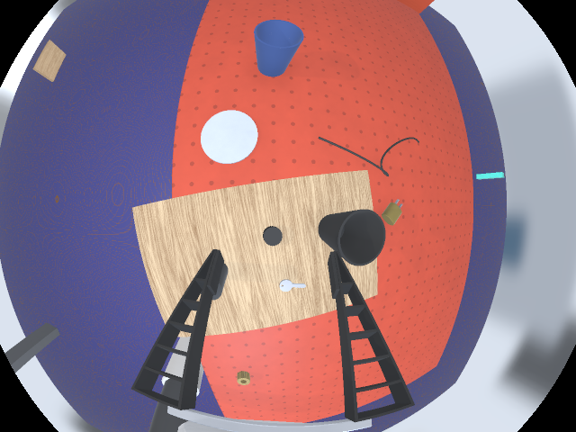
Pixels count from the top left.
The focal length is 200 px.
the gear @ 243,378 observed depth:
29.2 cm.
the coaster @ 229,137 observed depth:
28.4 cm.
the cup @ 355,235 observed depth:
29.8 cm.
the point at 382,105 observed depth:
34.0 cm.
